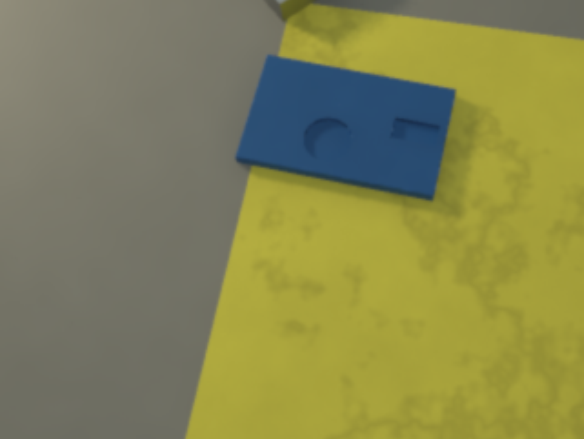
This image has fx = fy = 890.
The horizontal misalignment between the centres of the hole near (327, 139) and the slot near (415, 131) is 2 in.
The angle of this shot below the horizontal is 67°.
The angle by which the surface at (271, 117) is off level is 0°.
